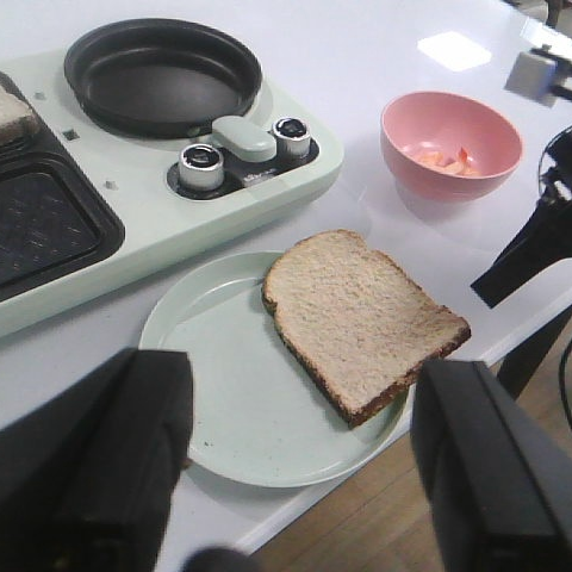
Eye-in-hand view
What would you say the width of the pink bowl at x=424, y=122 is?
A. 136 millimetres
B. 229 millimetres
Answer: A. 136 millimetres
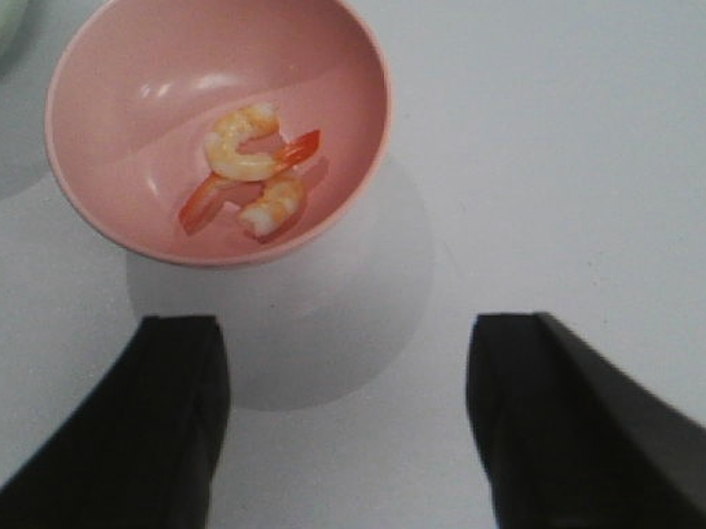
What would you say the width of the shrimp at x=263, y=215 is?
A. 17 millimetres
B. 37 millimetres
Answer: A. 17 millimetres
